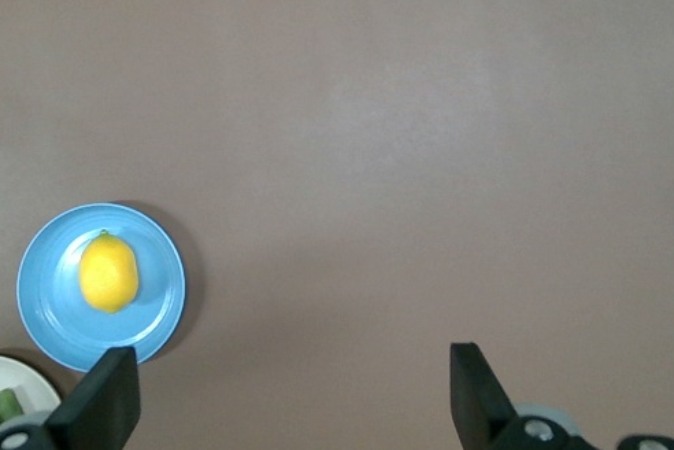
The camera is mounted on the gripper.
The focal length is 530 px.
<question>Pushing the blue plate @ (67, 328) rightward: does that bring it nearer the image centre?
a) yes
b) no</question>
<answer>a) yes</answer>
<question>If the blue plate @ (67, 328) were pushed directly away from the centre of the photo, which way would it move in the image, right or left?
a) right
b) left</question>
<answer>b) left</answer>
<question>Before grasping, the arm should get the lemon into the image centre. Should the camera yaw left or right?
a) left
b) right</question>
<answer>a) left</answer>
